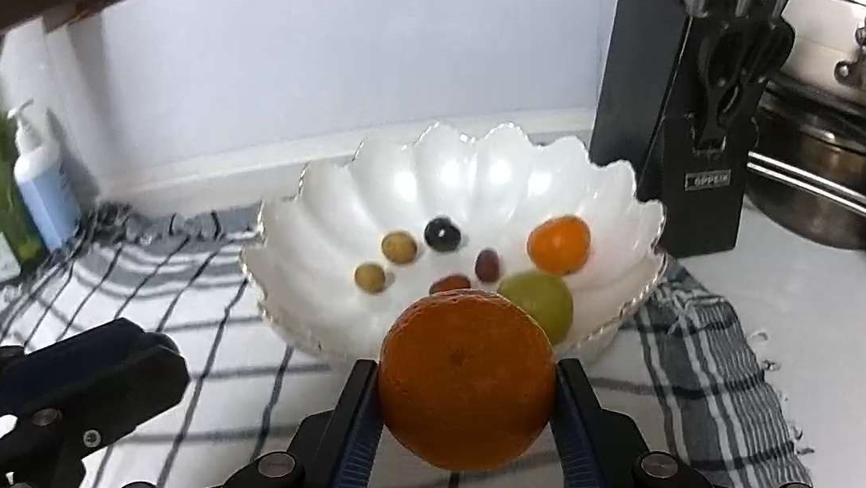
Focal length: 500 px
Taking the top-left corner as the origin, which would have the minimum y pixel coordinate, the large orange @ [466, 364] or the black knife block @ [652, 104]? the black knife block
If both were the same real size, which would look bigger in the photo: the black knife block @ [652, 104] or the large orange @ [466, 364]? the large orange
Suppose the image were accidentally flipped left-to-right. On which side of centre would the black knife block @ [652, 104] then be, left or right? left
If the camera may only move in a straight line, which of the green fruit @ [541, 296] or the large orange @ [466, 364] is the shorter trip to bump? the large orange
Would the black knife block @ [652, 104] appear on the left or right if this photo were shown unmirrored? right
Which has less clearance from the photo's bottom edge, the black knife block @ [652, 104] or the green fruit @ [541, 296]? the green fruit
